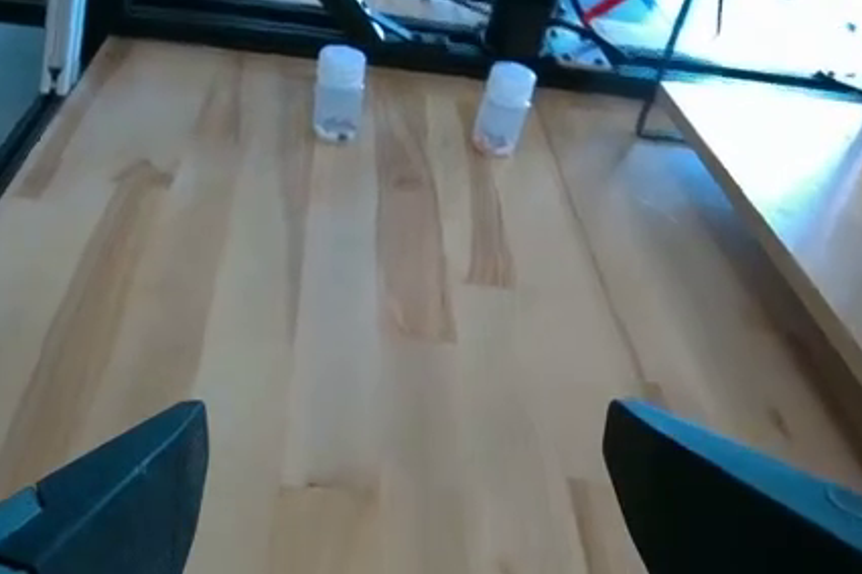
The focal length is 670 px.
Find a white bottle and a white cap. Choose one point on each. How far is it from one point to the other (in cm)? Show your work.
White bottle: pixel (512, 82), depth ≈ 47.0 cm
White cap: pixel (339, 65), depth ≈ 45.3 cm
Difference in the image plane ≈ 12.2 cm
Depth difference = 47.0 - 45.3 = 1.7 cm
Straight-line distance = sqrt(difference in the image plane^2 + depth difference^2) = sqrt(12.2^2 + 1.7^2) = 12.3 cm
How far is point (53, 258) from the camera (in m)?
0.367
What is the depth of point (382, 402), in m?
0.325
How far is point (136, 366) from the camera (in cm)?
32.2
